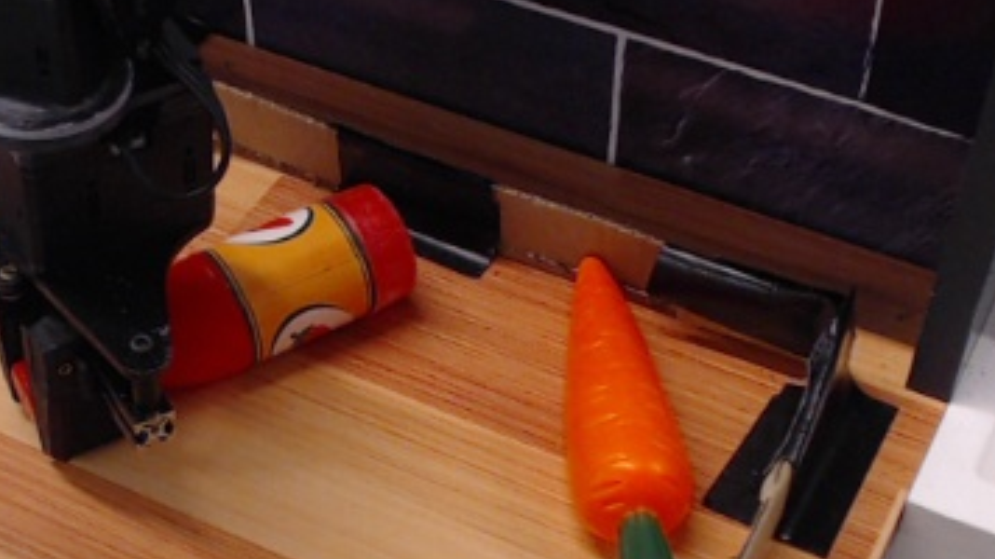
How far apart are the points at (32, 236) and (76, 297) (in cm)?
1.7
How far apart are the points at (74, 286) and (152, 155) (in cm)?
3.5
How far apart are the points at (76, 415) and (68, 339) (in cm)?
3.3
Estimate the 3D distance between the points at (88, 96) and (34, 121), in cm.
1.3
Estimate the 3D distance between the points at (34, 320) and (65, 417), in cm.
3.9
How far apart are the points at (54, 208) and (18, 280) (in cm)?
5.2
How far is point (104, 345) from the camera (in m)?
0.374
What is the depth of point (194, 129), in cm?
38.3
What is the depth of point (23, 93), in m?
0.356
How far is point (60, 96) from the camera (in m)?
0.354
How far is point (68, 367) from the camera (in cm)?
39.4
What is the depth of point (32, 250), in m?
0.382
